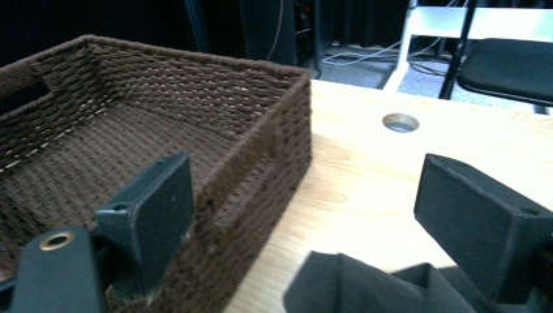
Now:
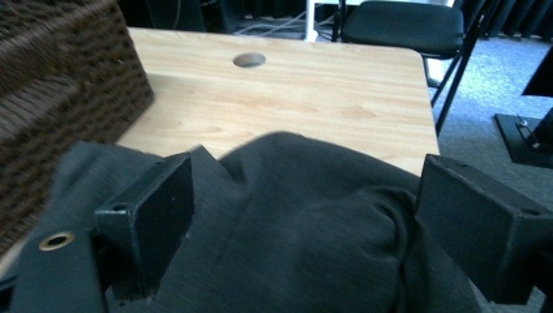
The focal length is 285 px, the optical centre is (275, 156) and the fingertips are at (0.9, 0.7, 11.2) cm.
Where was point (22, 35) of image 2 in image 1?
[255, 126]
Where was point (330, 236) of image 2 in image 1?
out of view
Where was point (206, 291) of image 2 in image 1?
out of view
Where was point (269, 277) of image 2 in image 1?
out of view
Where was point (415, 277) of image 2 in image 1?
out of view
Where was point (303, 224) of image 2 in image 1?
out of view
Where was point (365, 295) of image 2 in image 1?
out of view
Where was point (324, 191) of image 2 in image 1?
out of view
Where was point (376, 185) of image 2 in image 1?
out of view
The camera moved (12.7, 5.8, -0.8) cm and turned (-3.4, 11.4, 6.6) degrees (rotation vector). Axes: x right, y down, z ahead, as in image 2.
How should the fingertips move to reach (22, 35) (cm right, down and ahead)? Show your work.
In image 1: (255, 126)
Lens distortion: small
With the camera's turn undone = (255, 126) rotated by (3.4, -11.4, -6.6) degrees = (192, 113)
Disparity in x = 192 − 22 = 170 px
Pixels from centre = 192 − 275 = -83 px
Depth = (focal length × move right − pixels from centre × move ahead) ÷ disparity = (285 × 12.7 − (-83) × (-0.8)) ÷ 170 = (3619.5 − 66.4) ÷ 170 = 3553.1 ÷ 170 = 20.9 cm
Right of the camera = (x − centre x) × depth ÷ focal length = (22 − 275) × 20.9 ÷ 285 = -18.6 cm
Down from the camera = (y − centre y) × depth ÷ focal length = (35 − 156) × 20.9 ÷ 285 = -8.9 cm
Offset = (right, down, depth) − fingertips = (-18.6, -8.9, 20.9) − (0.9, 0.7, 11.2) = (-19.5, -9.6, 9.7) cm
Would the fingertips close on that exact spot? no
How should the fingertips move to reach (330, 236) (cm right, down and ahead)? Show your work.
In image 1: out of view, so can't triangulate
Depth ≈ 14.8 cm
Right of the camera = (x − centre x) × depth ÷ focal length = (330 − 275) × 14.8 ÷ 285 = 2.9 cm
Down from the camera = (y − centre y) × depth ÷ focal length = (236 − 156) × 14.8 ÷ 285 = 4.2 cm
Offset = (right, down, depth) − fingertips = (2.9, 4.2, 14.8) − (0.9, 0.7, 11.2) = (2.0, 3.5, 3.6) cm
Would the fingertips close on that exact spot? no
